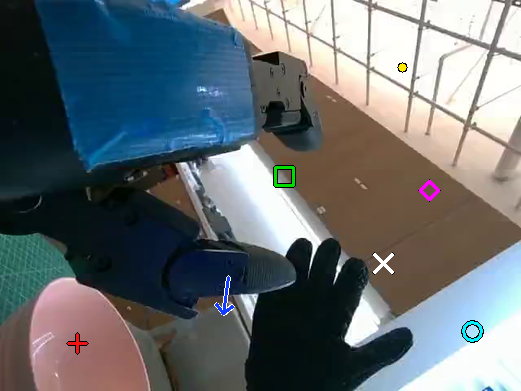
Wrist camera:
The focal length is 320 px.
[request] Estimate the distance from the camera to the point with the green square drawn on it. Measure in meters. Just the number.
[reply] 2.47
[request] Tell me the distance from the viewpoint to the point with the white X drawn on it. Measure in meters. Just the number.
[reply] 1.81
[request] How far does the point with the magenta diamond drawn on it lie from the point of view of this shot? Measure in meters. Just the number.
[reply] 2.02
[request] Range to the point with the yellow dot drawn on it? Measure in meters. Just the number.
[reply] 2.95
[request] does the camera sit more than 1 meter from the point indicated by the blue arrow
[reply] Yes.
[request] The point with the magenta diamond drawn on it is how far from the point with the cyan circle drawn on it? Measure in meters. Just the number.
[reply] 1.34
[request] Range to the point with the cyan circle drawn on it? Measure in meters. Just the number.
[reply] 0.84
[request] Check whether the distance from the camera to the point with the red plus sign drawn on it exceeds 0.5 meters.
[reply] No.
